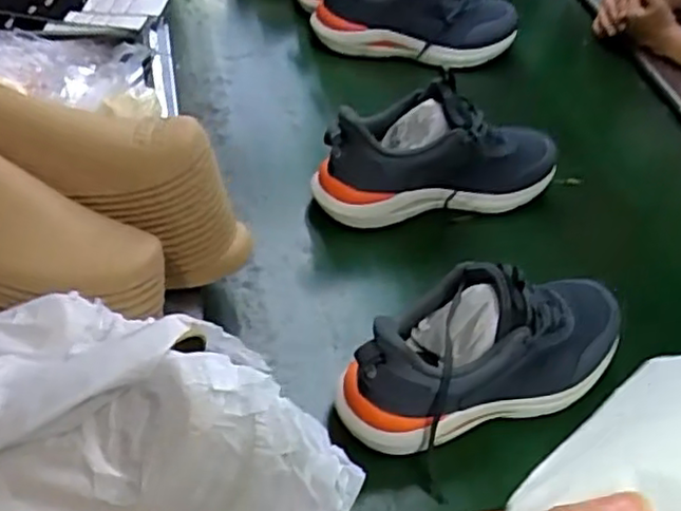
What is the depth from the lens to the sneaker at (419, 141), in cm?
87.8
